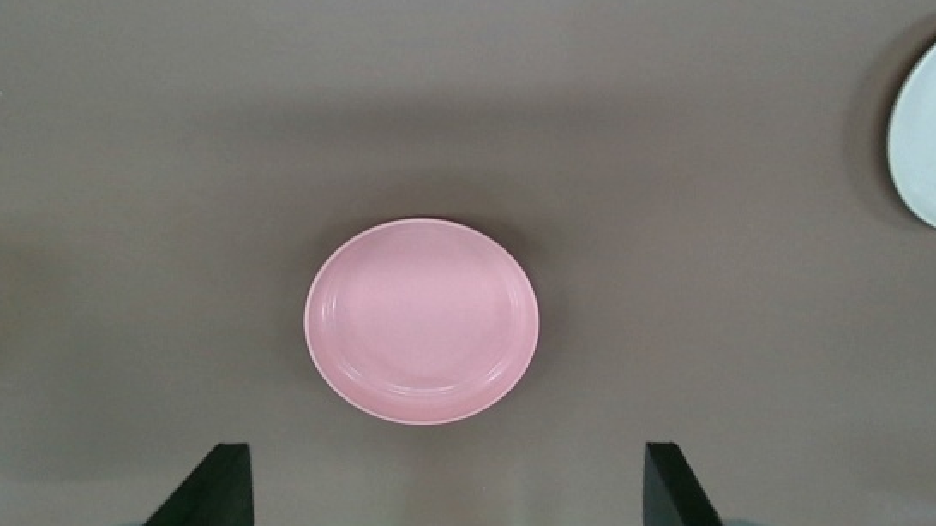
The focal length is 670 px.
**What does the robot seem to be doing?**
It seems to be positioning its open gripper near a plate, perhaps to pick it up.

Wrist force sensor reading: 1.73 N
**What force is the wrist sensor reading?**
1.73 N

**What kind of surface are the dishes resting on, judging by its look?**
A plain grey-brown surface

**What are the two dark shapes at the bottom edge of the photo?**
The gripper's fingers

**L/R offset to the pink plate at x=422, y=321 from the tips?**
5.2 centimetres to the left.

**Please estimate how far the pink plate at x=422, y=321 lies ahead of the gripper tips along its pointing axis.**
41.8 centimetres.

